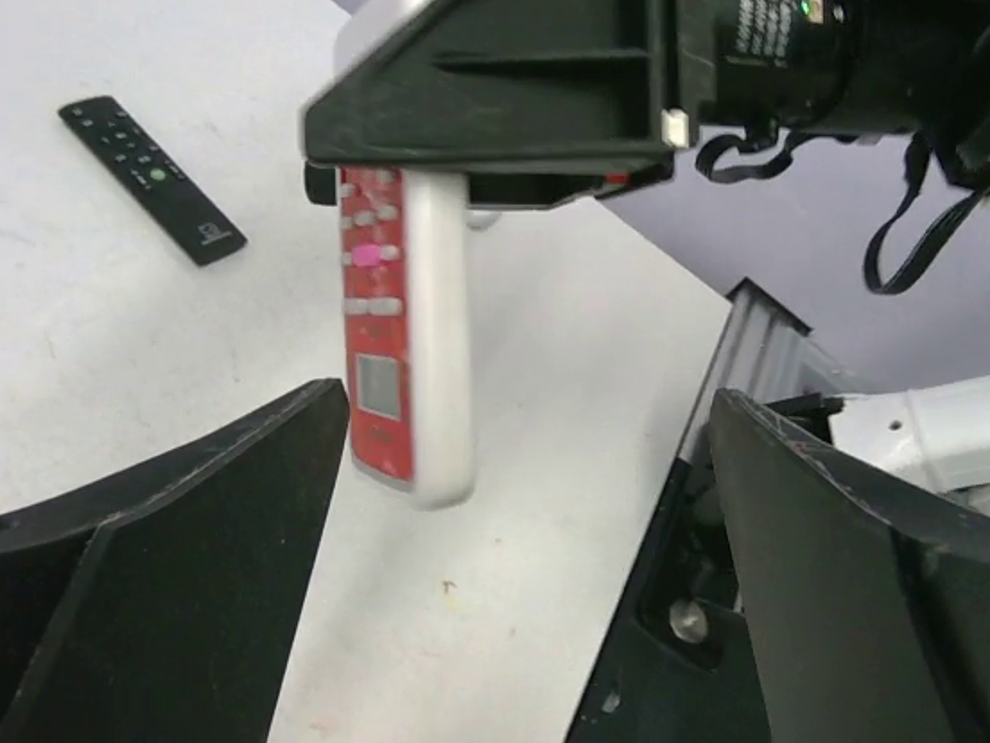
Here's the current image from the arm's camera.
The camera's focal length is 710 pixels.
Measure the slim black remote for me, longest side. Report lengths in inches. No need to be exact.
My estimate is 6 inches.
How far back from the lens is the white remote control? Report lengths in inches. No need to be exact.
6 inches or so.
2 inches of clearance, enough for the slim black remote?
yep
